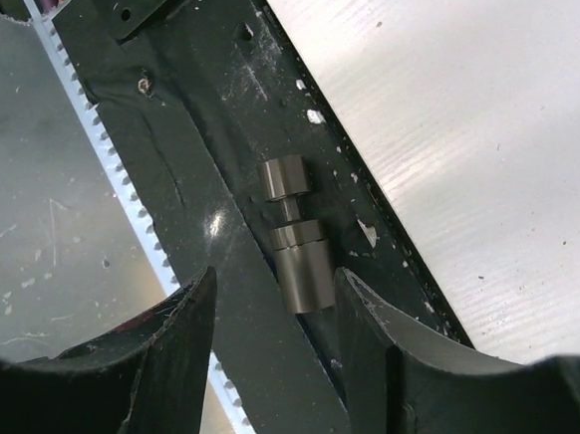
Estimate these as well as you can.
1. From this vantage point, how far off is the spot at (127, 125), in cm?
22.5 centimeters
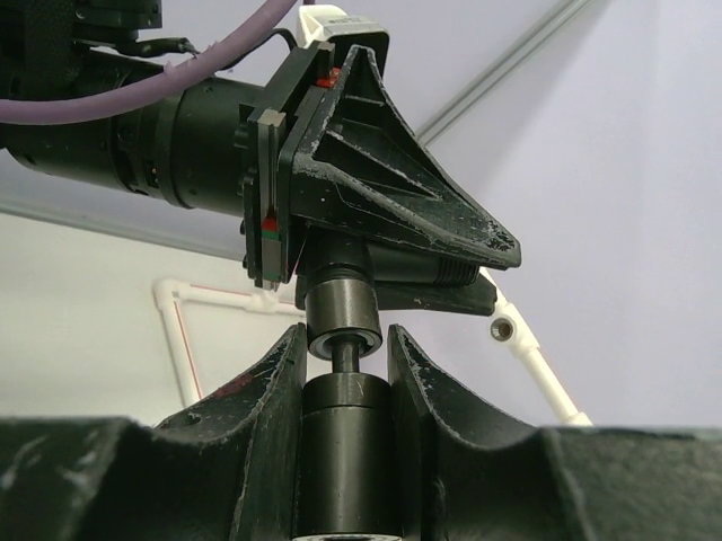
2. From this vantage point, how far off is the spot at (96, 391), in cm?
51.2 centimeters
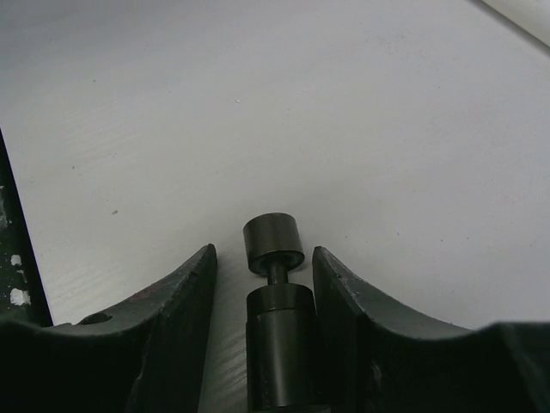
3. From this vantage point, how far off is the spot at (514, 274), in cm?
15.2 centimeters
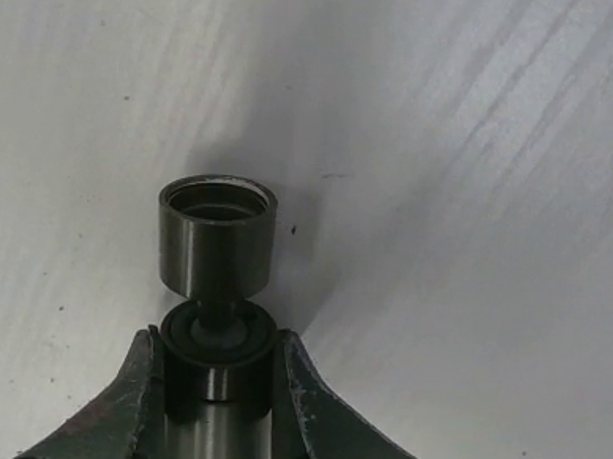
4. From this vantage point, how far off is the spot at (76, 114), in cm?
12.8 centimeters
